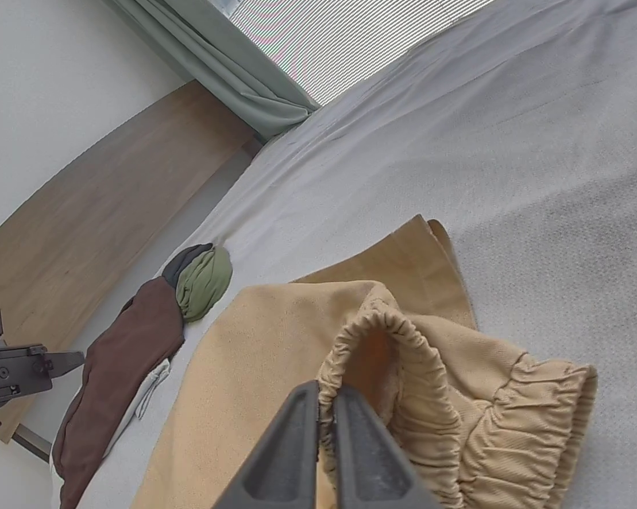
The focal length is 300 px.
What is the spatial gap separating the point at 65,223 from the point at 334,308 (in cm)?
99.9

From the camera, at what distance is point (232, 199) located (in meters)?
0.847

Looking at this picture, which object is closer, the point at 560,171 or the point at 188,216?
the point at 560,171

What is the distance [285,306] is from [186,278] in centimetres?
33.3

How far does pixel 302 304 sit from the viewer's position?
17.3 centimetres

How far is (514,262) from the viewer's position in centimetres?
13.5

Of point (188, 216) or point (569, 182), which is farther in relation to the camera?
point (188, 216)

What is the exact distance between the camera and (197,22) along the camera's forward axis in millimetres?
938

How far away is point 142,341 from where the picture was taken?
0.409 meters

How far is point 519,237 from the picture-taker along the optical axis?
5.56 inches

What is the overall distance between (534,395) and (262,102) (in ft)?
4.199

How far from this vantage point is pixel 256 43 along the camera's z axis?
1.041 metres

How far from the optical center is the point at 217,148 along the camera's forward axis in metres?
1.184

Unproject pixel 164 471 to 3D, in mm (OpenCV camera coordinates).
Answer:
(-97, 139, 154)

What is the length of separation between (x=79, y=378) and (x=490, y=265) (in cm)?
101.8

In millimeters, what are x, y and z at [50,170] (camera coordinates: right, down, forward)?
(-888, -257, 750)

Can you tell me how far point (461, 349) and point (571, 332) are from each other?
0.154 feet

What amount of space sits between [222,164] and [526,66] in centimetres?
114.7

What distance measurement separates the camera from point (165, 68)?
1113 millimetres

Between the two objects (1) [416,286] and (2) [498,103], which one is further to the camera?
(2) [498,103]

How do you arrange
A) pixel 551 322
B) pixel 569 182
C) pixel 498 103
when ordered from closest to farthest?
pixel 551 322 < pixel 569 182 < pixel 498 103

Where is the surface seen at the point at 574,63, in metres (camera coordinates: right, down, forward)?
(0.240, -0.172, 0.187)

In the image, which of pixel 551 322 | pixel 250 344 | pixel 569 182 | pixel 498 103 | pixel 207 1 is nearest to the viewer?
pixel 551 322
